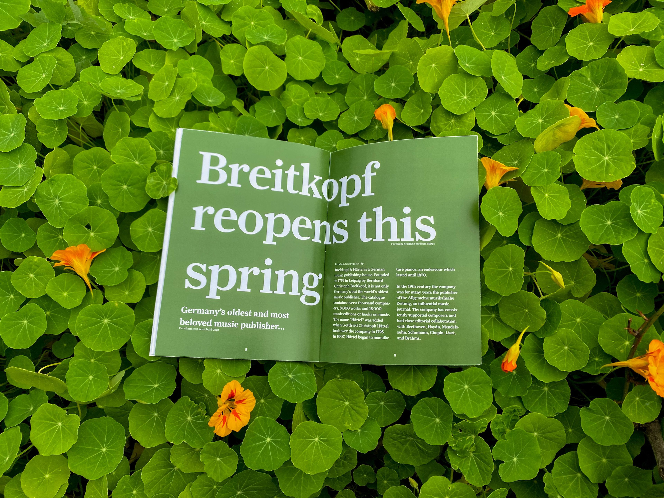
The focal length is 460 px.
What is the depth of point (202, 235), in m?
0.46
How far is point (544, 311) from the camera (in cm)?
41.3
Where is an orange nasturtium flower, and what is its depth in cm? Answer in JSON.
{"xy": [76, 259], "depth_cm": 43.2}
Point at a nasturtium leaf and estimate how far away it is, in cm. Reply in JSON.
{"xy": [97, 447], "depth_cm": 43.0}
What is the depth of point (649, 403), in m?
0.40
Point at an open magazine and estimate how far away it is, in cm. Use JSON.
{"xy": [321, 251], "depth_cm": 47.2}
